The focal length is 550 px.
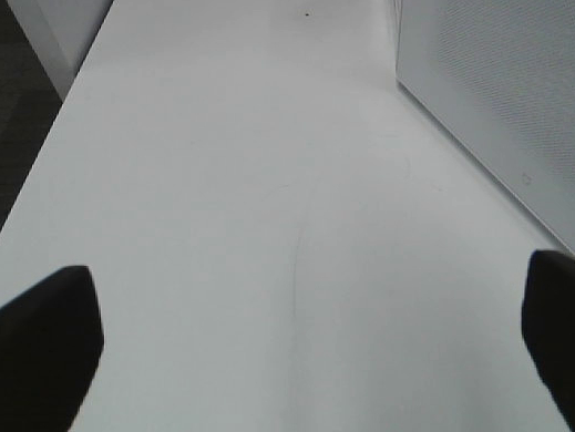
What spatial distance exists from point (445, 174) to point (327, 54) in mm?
202

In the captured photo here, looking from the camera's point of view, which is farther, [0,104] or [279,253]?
[0,104]

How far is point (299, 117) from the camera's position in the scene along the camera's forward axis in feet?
1.71

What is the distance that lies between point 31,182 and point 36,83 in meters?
1.30

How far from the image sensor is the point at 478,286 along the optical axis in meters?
0.40

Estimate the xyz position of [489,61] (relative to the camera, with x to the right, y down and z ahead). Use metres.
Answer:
(0.146, -0.111, 0.384)

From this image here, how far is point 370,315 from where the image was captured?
391mm

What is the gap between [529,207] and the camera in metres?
0.42

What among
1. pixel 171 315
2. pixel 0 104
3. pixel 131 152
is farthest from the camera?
pixel 0 104

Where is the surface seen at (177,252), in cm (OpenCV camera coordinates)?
(-8.7, 2.8, 44.1)

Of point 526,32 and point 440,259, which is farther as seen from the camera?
point 440,259

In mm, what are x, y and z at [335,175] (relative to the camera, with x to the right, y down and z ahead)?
(41, -35, 472)

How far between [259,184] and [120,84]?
215mm

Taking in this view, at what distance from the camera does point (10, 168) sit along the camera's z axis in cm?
144.5

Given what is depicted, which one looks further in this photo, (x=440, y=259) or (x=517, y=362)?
(x=440, y=259)

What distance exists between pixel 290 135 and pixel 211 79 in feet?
0.41

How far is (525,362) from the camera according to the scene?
35.9cm

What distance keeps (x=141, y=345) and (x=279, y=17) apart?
0.41 metres

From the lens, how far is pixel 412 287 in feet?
1.31

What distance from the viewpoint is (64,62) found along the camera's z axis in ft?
1.93

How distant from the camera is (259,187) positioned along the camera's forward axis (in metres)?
0.47

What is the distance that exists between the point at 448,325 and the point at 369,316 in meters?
0.05

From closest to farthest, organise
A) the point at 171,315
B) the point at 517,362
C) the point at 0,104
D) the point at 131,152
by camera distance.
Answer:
the point at 517,362 < the point at 171,315 < the point at 131,152 < the point at 0,104
